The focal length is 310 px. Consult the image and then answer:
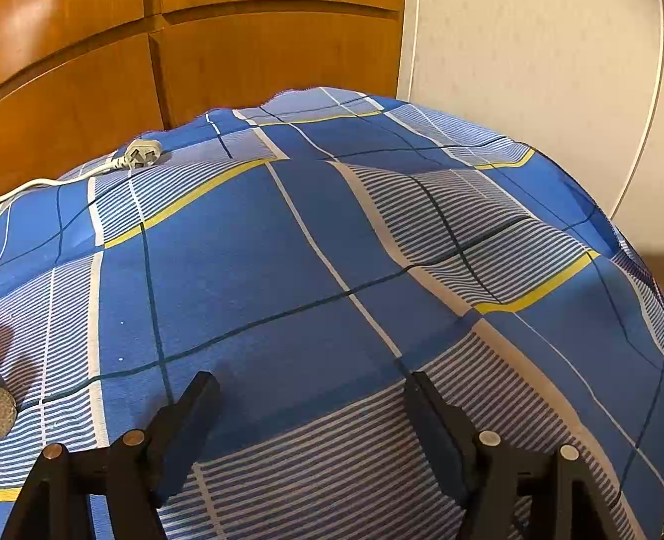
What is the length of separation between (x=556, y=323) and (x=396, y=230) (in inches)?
4.51

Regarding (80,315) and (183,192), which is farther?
(183,192)

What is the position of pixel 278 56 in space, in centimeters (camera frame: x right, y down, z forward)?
(-7.0, -30.8, 35.7)

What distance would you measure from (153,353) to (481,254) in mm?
188

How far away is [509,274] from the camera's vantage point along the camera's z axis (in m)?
0.17

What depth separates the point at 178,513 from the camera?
0.07m

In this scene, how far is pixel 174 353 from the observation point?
12.1cm

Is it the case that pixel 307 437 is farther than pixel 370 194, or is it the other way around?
pixel 370 194

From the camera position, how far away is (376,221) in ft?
0.59

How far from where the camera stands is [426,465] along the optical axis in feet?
0.31

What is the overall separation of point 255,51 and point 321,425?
0.44 metres

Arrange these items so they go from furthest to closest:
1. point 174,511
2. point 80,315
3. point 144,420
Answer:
point 80,315 > point 144,420 > point 174,511

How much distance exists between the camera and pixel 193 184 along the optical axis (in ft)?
0.61

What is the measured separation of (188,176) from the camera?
7.39 inches

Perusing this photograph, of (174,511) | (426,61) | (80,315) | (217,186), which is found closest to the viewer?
(174,511)

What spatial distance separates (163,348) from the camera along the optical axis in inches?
4.82

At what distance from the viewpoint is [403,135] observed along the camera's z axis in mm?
321

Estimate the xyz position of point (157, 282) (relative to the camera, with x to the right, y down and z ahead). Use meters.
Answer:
(-0.097, 0.005, 0.151)

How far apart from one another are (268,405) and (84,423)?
87mm

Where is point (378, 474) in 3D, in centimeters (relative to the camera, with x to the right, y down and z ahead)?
(1.8, 7.2, 9.1)

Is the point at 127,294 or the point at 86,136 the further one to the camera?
the point at 86,136

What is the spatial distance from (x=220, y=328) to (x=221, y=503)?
0.08 m

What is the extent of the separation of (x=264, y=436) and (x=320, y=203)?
0.13m
